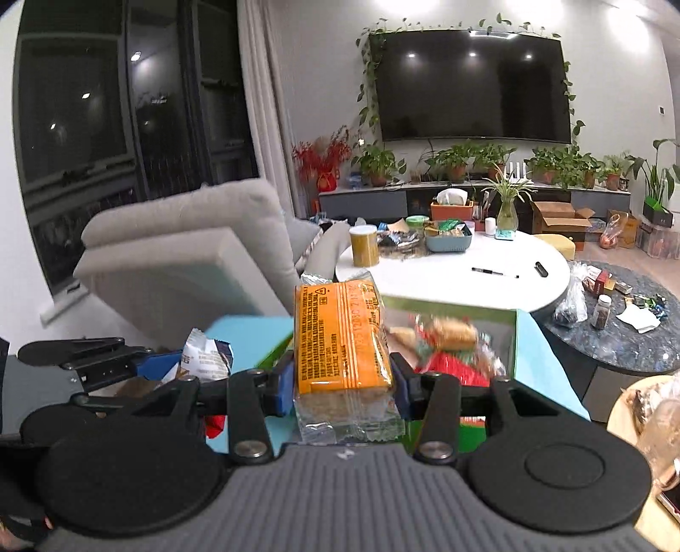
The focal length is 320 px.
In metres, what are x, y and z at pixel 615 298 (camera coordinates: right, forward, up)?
(0.862, 0.726, -0.053)

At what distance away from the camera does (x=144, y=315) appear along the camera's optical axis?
0.736m

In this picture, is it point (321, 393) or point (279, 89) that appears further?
point (279, 89)

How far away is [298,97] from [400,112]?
848 mm

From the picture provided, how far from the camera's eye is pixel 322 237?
1.003m

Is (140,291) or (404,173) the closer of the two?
(140,291)

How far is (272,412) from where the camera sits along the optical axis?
0.303 ft

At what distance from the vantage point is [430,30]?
70.90 inches

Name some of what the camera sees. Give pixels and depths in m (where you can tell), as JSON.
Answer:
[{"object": "green box", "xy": [511, 339]}, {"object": "dark round table", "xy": [602, 347], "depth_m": 0.575}, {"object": "orange cracker pack", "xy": [340, 336], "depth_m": 0.131}]

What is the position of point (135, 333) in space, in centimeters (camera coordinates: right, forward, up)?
(-91.7, 116.2, -23.0)

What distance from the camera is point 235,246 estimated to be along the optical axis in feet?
1.825

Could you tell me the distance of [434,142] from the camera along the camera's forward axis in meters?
2.260

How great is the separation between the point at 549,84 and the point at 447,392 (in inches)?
110.68

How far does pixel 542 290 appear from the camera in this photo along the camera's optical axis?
0.711m

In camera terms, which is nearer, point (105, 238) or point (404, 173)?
point (105, 238)

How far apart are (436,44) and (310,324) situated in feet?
8.596

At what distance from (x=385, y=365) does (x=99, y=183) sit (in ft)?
4.780

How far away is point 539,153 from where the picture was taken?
6.575 feet
